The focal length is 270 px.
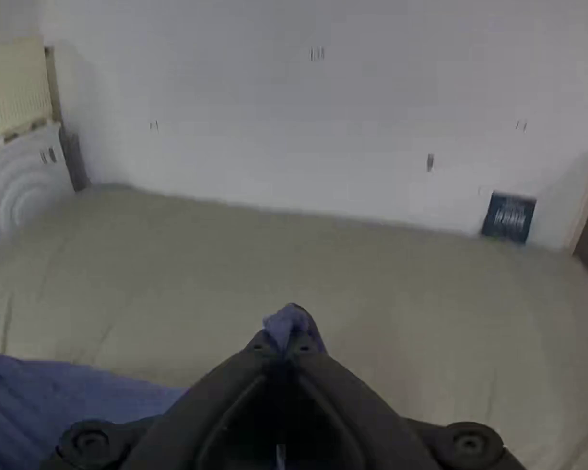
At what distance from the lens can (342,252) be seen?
2.227 ft

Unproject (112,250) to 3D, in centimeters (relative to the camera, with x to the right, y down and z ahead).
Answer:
(-51.7, 5.3, 66.7)

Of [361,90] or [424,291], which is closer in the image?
[424,291]

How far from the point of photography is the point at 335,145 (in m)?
0.78

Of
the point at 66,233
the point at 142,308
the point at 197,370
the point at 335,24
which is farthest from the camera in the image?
the point at 66,233

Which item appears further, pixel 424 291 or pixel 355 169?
pixel 355 169

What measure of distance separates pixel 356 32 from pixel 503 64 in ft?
1.40

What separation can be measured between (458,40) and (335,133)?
45.5cm

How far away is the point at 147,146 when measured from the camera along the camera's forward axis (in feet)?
3.24

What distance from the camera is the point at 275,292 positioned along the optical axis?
1.835 ft

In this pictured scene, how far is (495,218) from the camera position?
2.400 feet

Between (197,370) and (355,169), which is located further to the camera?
(355,169)

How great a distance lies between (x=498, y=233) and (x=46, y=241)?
153.3cm

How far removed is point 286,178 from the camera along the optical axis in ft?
2.88

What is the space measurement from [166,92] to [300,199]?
63.6 cm

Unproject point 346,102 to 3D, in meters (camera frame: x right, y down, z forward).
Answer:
(0.153, -0.374, 0.702)

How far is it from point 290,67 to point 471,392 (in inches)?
34.28

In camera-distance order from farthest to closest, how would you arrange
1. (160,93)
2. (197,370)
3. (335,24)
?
(160,93), (335,24), (197,370)

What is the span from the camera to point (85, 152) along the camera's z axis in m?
1.13

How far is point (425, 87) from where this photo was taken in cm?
61.5

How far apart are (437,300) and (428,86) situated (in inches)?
21.65

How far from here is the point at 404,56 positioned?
58.6 centimetres

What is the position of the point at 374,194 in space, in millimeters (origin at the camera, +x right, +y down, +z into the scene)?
(253, -125, 820)
